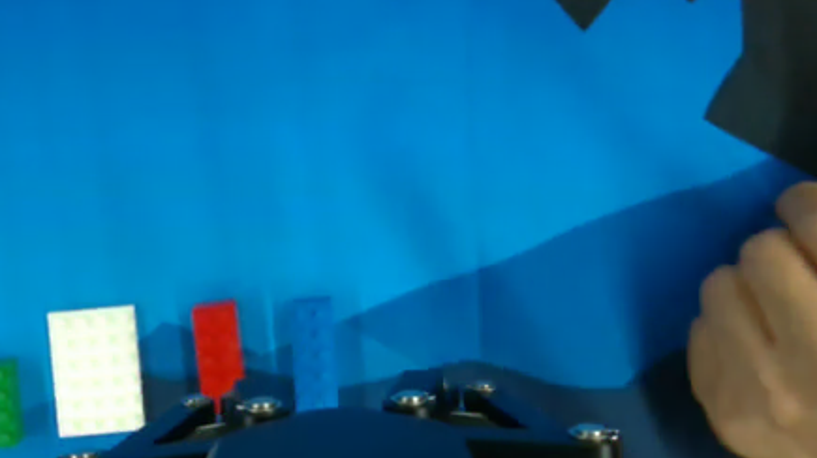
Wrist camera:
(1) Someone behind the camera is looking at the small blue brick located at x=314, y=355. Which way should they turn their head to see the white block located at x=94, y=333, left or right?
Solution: left
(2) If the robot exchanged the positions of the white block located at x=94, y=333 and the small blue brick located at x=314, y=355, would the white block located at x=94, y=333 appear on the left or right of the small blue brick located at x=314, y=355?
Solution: right
